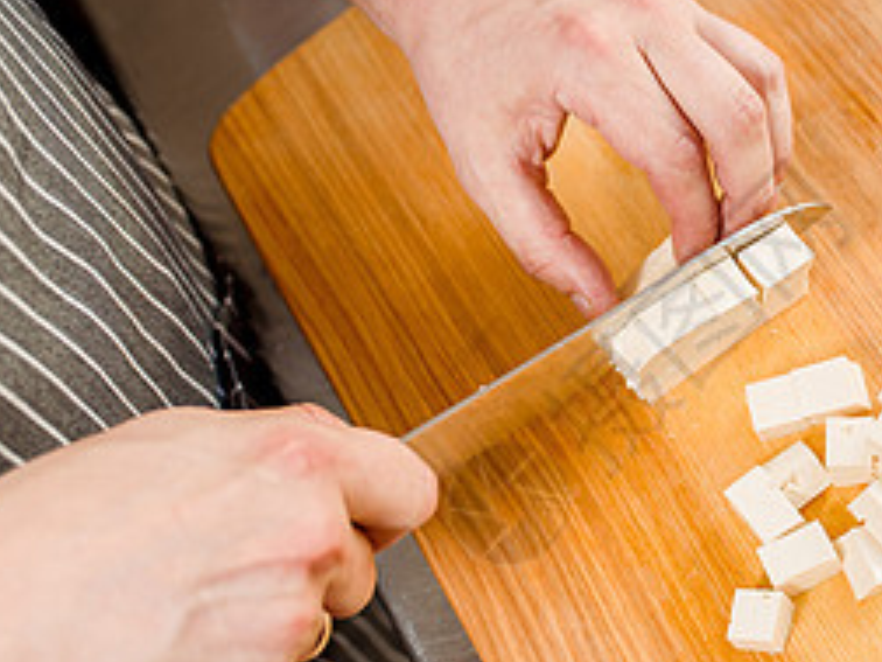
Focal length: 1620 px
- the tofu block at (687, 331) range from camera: 20.7 in
